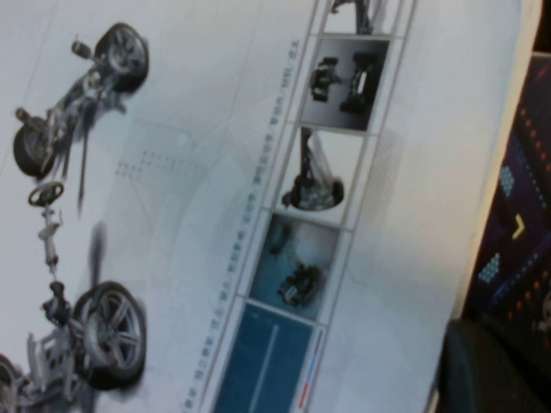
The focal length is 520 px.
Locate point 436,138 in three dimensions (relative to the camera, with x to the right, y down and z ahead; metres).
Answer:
(0.043, -0.021, 0.138)

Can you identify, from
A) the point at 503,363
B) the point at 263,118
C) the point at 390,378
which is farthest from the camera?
the point at 263,118

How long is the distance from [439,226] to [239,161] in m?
0.066

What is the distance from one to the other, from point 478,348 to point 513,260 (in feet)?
0.153

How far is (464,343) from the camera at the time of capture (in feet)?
0.337

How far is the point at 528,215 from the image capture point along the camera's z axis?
5.40 inches

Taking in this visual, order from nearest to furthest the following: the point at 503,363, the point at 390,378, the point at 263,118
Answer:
the point at 503,363
the point at 390,378
the point at 263,118

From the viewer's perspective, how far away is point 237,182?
0.545 feet

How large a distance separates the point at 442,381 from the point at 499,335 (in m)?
0.019

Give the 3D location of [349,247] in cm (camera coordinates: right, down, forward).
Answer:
(2.1, 0.8, 14.4)

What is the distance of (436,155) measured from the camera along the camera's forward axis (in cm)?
13.7

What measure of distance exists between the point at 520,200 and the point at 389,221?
0.112 ft

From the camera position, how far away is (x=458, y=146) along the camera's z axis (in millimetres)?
135

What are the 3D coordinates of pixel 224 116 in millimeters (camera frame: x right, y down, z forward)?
(-16, -34, 173)

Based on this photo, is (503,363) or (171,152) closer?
(503,363)

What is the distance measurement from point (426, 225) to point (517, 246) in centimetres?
2.4

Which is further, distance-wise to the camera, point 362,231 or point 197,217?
point 197,217

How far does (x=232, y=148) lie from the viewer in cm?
16.9

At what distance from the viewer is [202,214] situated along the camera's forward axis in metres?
0.170

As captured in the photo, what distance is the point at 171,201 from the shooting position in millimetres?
177

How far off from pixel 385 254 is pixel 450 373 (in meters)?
0.038

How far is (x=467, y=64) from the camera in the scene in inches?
5.44

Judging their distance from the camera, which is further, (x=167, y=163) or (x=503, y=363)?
(x=167, y=163)
